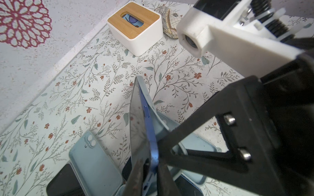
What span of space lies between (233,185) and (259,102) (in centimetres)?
5.2

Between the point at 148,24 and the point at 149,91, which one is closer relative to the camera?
the point at 149,91

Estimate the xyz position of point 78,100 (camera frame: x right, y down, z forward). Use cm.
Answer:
(-24.5, 0.7, 34.6)

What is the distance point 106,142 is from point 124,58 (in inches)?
9.89

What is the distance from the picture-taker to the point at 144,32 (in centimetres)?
33.1

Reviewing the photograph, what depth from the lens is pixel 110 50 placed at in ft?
1.38

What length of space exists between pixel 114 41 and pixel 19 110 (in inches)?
16.14

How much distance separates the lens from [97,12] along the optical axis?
1.637 feet

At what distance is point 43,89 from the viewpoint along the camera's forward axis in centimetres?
39.9

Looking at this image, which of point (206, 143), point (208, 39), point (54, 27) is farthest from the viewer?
point (54, 27)

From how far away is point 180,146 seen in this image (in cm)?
10.2

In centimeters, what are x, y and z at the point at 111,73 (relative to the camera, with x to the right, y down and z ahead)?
(-15.0, -7.4, 36.8)

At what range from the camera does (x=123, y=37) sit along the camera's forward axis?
346 millimetres

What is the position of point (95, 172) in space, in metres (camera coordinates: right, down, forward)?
(-0.139, 0.157, 0.250)

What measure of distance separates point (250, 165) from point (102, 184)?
10.81 inches

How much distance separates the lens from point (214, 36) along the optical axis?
0.10m

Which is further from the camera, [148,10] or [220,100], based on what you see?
[148,10]

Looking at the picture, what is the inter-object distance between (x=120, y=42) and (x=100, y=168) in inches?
15.14

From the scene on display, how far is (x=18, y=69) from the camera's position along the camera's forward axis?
0.36m

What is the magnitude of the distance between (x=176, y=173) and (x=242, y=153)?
56 mm

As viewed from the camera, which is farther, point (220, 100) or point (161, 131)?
point (161, 131)

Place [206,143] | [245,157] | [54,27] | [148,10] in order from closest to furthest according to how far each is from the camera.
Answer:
[245,157] → [206,143] → [148,10] → [54,27]

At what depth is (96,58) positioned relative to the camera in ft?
1.36
